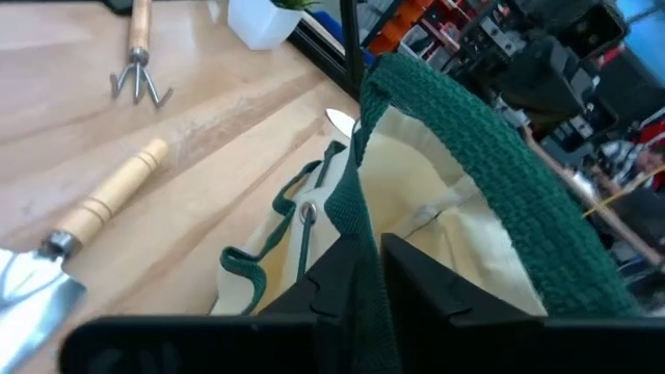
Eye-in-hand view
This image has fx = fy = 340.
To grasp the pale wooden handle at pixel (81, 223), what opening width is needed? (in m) About 0.016 m
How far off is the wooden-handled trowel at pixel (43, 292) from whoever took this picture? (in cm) About 16.0 cm
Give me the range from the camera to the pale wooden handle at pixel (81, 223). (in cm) About 17.9 cm
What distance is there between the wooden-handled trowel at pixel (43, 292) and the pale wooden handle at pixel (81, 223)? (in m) About 0.036 m
